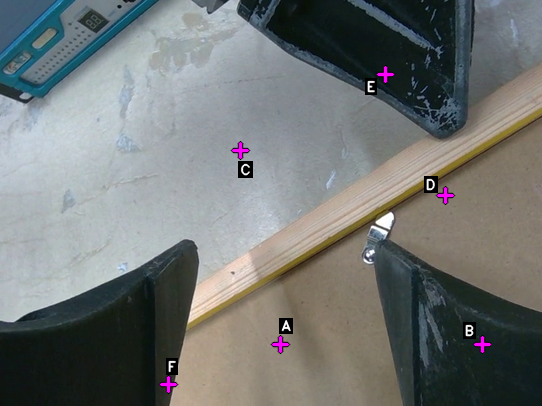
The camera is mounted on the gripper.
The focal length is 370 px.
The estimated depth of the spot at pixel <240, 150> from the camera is 21.1cm.
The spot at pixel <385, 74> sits 12.3cm from the camera.
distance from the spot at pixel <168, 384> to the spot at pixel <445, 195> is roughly 12.1cm
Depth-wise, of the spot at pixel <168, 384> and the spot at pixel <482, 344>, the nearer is the spot at pixel <482, 344>.
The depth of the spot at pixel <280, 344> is 16.8cm.
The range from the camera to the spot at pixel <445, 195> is 14.3cm.
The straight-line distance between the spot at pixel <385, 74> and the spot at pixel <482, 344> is 9.0cm.
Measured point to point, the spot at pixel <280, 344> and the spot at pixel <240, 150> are 10.7cm apart.
